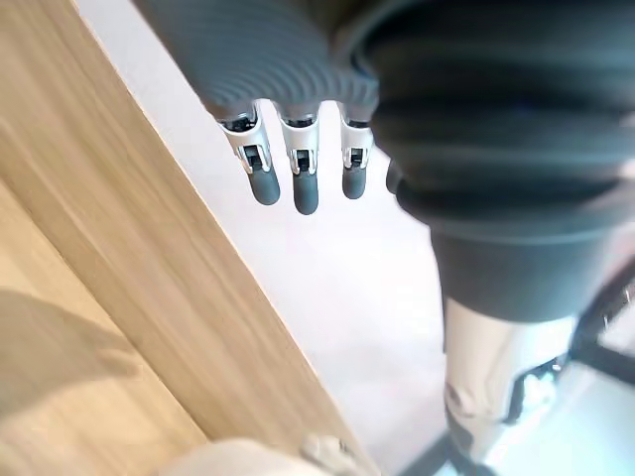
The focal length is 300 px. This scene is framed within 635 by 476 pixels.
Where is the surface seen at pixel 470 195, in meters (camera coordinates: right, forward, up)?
(0.026, 0.053, 0.009)

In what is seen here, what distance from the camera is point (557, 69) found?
3.9cm

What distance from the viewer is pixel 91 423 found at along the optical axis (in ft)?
0.357

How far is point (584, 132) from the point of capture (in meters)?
0.044

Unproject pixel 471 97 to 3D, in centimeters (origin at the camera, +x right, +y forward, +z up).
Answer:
(2.2, 4.5, 2.2)

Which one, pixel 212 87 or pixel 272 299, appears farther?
pixel 272 299

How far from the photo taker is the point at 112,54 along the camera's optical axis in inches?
5.83

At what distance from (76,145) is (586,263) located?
142 mm

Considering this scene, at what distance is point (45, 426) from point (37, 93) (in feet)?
0.365

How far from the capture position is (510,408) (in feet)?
0.223

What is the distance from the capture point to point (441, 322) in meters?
0.251

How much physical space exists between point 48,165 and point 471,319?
0.135 meters

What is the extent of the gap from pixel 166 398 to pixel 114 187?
0.080 meters

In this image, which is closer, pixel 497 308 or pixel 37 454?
pixel 497 308

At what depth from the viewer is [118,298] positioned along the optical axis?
114 mm

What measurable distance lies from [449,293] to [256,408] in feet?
0.329

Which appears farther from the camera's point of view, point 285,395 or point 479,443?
point 285,395

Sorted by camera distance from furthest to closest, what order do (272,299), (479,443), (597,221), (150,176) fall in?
(272,299) → (150,176) → (479,443) → (597,221)

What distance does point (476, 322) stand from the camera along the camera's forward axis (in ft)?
0.208

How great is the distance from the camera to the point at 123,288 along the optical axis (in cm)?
11.4

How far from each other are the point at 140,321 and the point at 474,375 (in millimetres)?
112

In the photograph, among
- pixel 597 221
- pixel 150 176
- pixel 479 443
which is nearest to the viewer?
pixel 597 221

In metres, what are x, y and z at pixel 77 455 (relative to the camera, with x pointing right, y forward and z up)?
(-0.087, 0.104, -0.074)
